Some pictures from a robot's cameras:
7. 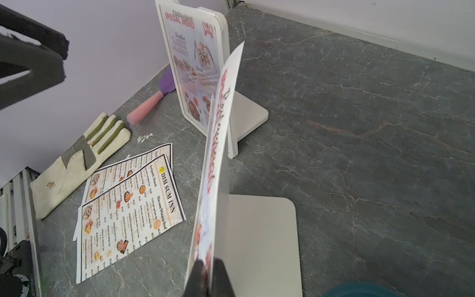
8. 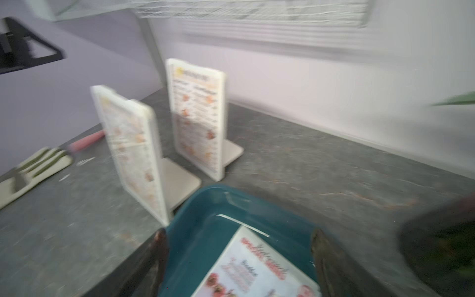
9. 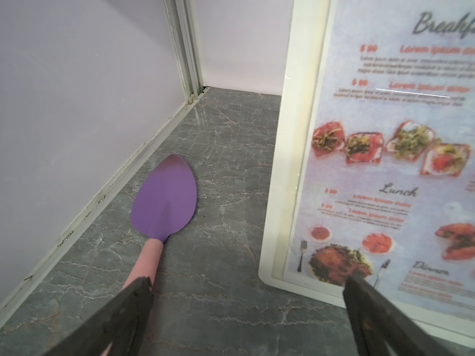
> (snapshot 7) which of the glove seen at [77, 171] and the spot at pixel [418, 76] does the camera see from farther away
The glove seen at [77, 171], by depth.
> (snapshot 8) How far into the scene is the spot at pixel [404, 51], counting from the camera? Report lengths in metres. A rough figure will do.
That's 0.31 m.
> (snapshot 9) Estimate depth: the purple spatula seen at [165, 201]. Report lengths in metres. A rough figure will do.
0.23 m or so.
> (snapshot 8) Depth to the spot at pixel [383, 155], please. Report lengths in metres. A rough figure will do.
Roughly 0.39 m from the viewpoint.
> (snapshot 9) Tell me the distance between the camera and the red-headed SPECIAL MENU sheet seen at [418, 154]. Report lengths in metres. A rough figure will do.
Maybe 0.09 m.
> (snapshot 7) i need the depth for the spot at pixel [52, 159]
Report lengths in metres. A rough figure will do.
I'd estimate 0.59 m.
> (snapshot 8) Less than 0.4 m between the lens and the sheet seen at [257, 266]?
yes
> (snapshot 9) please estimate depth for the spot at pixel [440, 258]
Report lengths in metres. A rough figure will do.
0.12 m.
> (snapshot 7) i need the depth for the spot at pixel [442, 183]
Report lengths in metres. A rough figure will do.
Roughly 0.32 m.
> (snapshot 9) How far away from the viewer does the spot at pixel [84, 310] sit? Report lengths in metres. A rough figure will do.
Close to 0.17 m.
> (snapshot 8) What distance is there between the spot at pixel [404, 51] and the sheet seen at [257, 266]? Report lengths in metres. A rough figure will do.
I'd say 0.45 m.
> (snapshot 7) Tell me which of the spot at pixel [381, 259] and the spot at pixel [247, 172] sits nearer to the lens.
I'd say the spot at pixel [381, 259].
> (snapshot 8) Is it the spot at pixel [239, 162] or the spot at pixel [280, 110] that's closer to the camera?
It looks like the spot at pixel [239, 162] is nearer.
